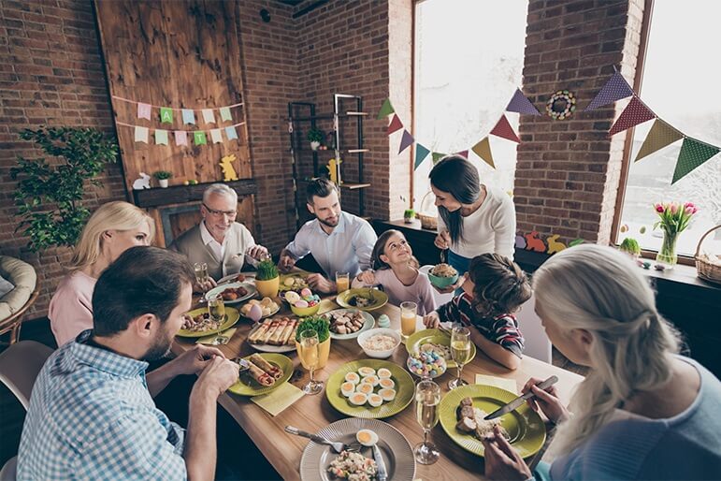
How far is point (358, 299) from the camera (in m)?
1.96
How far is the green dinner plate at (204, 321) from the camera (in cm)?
175.6
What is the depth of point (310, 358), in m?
1.29
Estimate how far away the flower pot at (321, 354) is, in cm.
139.4
